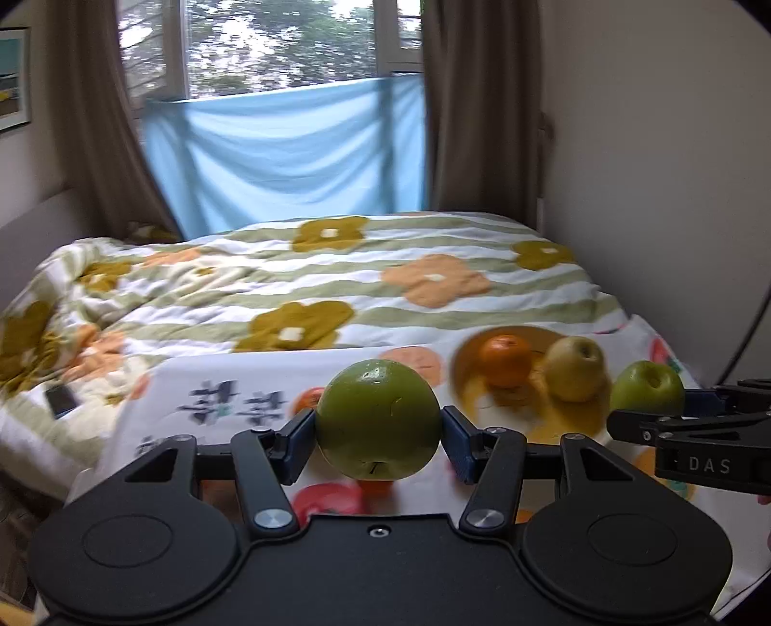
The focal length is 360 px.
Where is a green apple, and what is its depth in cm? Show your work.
Pixel: (379, 419)
Opposite edges: (316, 421), (442, 419)
Size in the image = sqrt((442 - 316)^2 + (421 - 419)^2) = 126 px
True size: about 4.8 cm
Depth = focal length * true size / size in the image = 360 * 4.8 / 126 = 13.7 cm
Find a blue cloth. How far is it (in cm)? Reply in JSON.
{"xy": [289, 149], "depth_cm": 142.2}
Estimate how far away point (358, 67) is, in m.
1.25
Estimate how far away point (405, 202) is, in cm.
163.2
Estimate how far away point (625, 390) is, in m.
0.18
